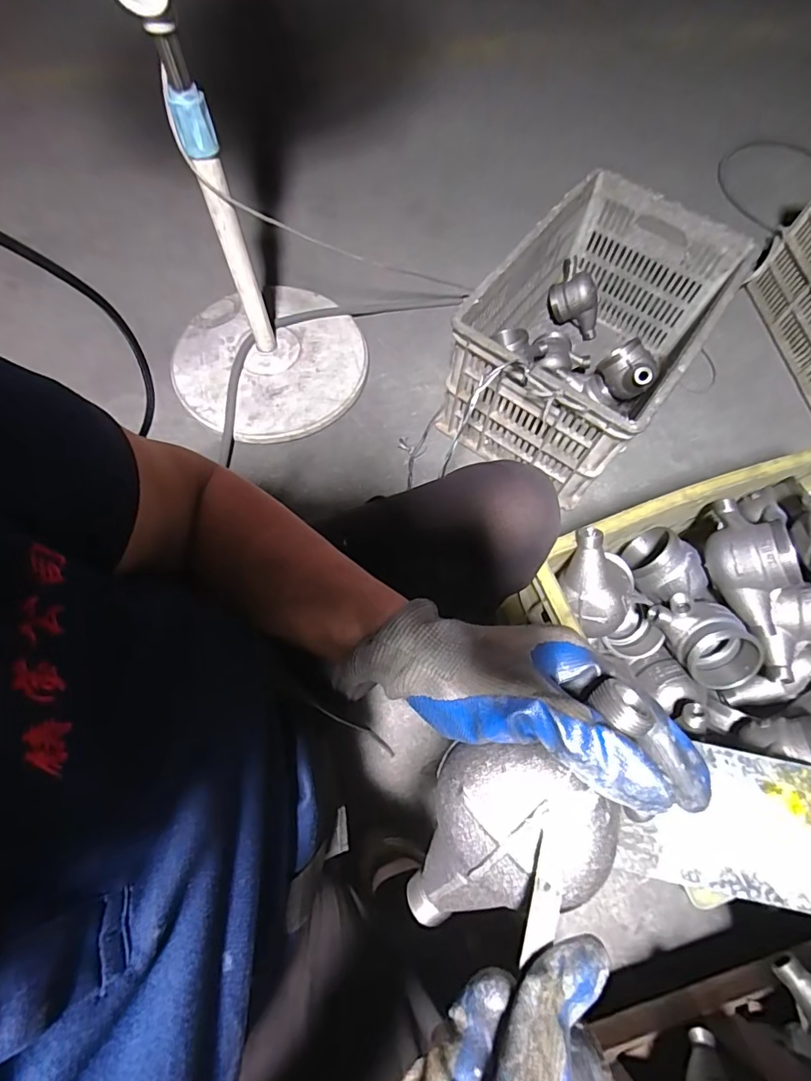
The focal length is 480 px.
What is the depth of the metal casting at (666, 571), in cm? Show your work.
Edge pixels: (651, 528), (689, 601)
Actual size ≈ 10.4 cm
Size in pixels = √((689 - 651)² + (601 - 528)²) = 82 px
Distance from the camera = focal length · actual size / size in pixels = 480 · 10.4 / 82 = 60.9 cm
